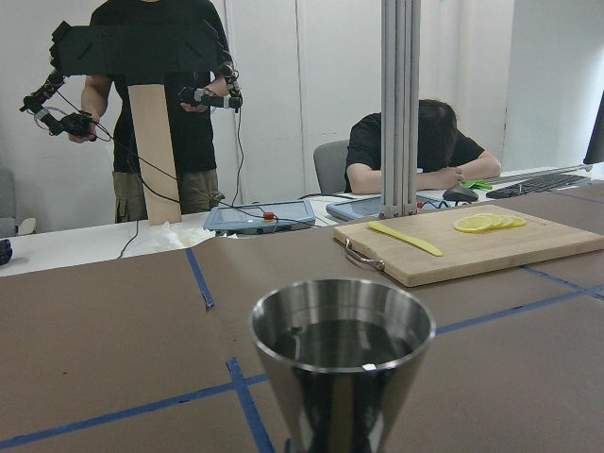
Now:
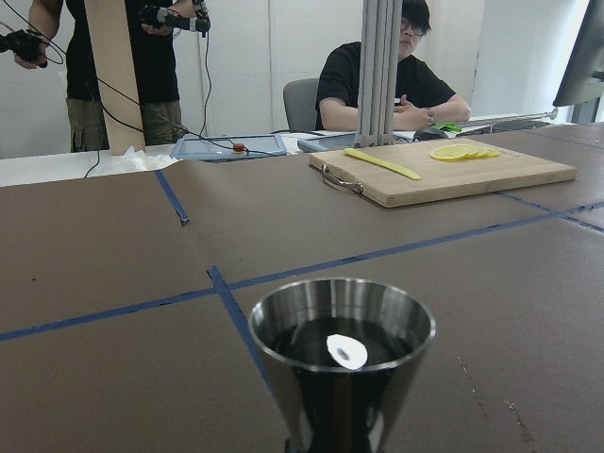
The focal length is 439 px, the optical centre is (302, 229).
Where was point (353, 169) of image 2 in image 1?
[375, 244]
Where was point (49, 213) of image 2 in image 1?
[85, 299]
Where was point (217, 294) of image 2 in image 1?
[234, 390]
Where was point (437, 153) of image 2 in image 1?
[460, 224]
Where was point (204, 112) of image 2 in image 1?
[238, 178]
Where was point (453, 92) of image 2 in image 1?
[482, 150]
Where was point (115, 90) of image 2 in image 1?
[154, 166]
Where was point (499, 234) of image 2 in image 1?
[523, 317]
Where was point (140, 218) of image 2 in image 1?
[168, 303]
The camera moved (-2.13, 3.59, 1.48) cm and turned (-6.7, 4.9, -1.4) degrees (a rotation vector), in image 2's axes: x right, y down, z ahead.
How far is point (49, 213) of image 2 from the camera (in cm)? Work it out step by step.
Same point in image 1: (85, 299)
Lens distortion: small
Without the rotation = (85, 299) rotated by (6.7, -4.9, 1.4) degrees = (38, 243)
Shift in y = 243 - 213 = 30 px
Pixels from centre = 243 - 229 = 14 px
Depth = (focal length * move down - pixels from centre * move ahead) / shift = (439 * 3.59 - 14 * 1.48) / 30 = (1576.01 - 20.72) / 30 = 1555.29 / 30 = 51.8 cm
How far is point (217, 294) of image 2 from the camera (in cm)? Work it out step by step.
Same point in image 1: (234, 390)
Lens distortion: small
Without the rotation = (234, 390) rotated by (6.7, -4.9, 1.4) degrees = (195, 334)
Shift in y = 334 - 294 = 40 px
Pixels from centre = 334 - 229 = 105 px
Depth = (focal length * move down - pixels from centre * move ahead) / shift = (439 * 3.59 - 105 * 1.48) / 40 = (1576.01 - 155.4) / 40 = 1420.61 / 40 = 35.5 cm
